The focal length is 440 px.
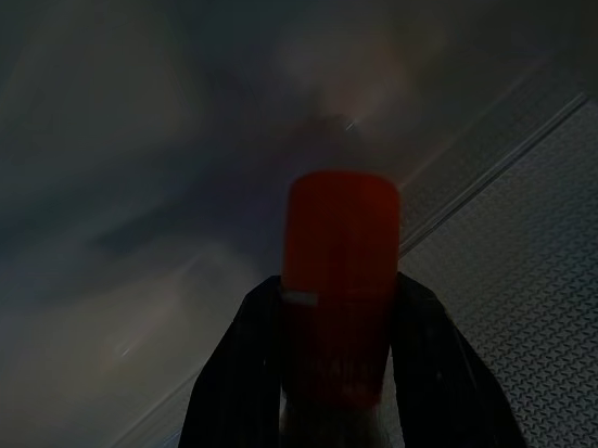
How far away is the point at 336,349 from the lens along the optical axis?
86mm

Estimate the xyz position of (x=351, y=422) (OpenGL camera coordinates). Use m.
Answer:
(0.010, -0.040, -0.087)

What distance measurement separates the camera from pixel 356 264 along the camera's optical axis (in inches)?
3.47

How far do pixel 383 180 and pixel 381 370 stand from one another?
0.130ft

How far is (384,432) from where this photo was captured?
8.9 cm

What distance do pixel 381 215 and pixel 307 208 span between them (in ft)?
0.050

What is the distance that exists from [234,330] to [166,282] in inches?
2.51

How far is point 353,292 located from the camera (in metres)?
0.086

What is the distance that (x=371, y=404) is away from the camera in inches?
3.53

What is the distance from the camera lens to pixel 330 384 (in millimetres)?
87

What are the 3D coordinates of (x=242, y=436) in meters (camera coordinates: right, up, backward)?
(-0.008, -0.032, -0.066)

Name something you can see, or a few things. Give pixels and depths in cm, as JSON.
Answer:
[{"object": "red-capped bottle", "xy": [343, 269], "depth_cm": 8.8}]

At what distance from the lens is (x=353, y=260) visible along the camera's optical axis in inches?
3.47

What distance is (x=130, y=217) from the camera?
0.117 meters
